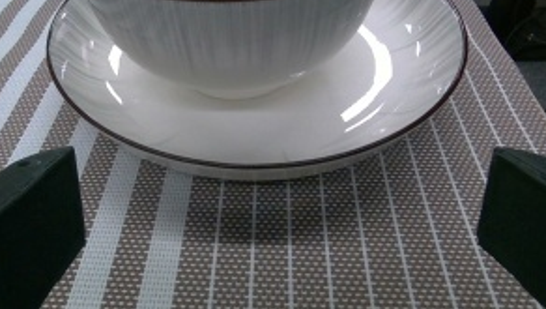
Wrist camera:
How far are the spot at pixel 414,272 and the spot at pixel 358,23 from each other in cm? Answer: About 8.7 centimeters.
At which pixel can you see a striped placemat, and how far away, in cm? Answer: 300,285, 13.5 centimeters
